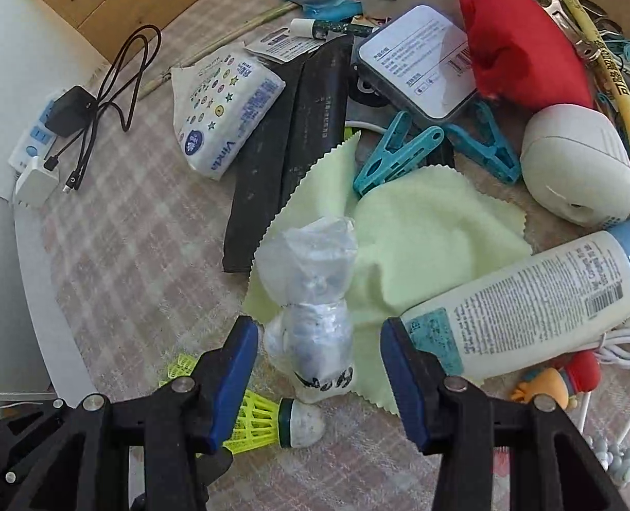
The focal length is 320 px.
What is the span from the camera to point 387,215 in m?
0.15

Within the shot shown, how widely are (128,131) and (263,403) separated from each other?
0.881 ft

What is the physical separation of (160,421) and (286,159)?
0.13 m

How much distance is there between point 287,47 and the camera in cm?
20.1

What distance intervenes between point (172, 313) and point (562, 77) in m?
0.27

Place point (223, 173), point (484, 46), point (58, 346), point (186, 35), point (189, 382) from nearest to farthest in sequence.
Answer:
point (189, 382) → point (484, 46) → point (223, 173) → point (58, 346) → point (186, 35)

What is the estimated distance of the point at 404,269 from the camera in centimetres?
14.0

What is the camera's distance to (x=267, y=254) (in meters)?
0.12

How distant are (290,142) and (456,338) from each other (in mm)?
121

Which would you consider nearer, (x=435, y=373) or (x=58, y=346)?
(x=435, y=373)

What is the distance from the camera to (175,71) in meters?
0.23

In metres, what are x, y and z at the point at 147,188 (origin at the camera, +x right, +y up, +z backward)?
(-0.133, 0.052, -0.224)

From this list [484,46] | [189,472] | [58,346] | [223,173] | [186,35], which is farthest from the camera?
[186,35]

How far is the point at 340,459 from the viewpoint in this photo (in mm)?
146

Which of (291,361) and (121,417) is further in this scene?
(291,361)

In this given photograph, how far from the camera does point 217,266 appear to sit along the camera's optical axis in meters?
0.19

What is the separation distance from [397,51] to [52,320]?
1.167ft

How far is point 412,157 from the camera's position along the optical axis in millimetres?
154

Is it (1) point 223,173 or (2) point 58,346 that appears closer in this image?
(1) point 223,173

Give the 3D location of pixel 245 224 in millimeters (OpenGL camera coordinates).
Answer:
(-36, 16, -162)

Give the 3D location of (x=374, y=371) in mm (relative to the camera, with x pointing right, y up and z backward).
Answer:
(30, -59, -152)

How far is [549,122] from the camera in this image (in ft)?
0.35

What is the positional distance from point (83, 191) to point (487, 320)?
34.7 cm
